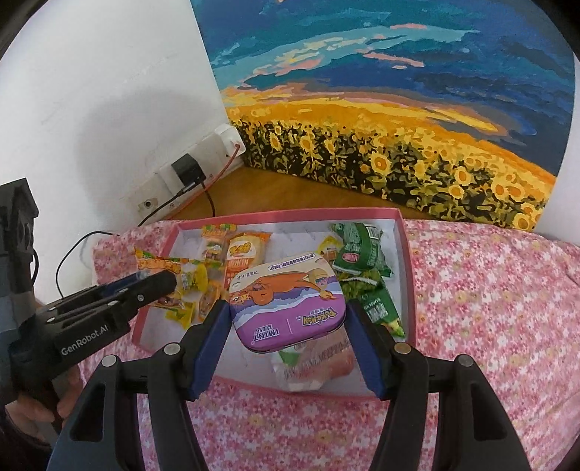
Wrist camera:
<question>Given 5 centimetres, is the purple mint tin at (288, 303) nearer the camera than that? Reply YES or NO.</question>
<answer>NO</answer>
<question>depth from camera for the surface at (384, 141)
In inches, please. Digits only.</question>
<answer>9.3</answer>
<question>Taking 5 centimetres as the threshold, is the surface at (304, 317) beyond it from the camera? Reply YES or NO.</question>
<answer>YES</answer>
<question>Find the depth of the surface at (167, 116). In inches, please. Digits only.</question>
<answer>12.4</answer>
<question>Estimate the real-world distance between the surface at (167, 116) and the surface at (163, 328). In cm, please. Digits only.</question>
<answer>33.3</answer>
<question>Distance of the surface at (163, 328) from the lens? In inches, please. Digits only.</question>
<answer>9.1</answer>
